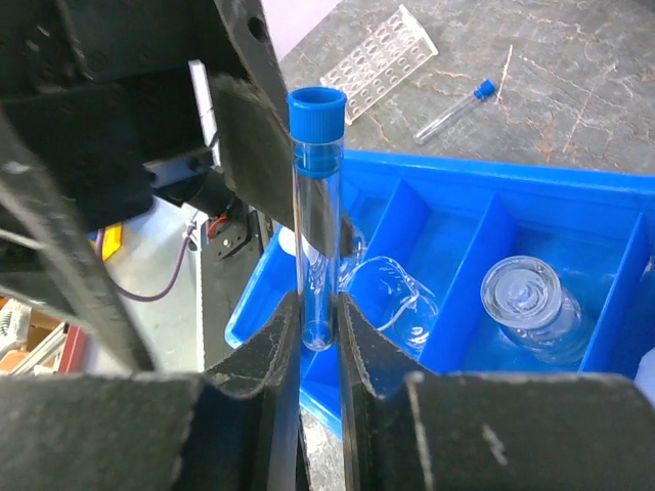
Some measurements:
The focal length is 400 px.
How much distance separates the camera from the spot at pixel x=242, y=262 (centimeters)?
Around 52.7 cm.
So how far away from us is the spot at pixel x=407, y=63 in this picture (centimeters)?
I'd estimate 47.4 cm.
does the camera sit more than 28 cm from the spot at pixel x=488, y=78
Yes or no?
Yes.
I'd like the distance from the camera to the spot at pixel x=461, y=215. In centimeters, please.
The camera is 34.0 cm from the spot at pixel x=461, y=215.
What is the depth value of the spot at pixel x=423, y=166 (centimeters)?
The spot at pixel x=423, y=166 sits about 28.7 cm away.
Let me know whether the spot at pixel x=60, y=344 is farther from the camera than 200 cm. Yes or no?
No.
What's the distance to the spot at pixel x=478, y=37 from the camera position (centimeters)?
Somewhere near 42.3 cm.
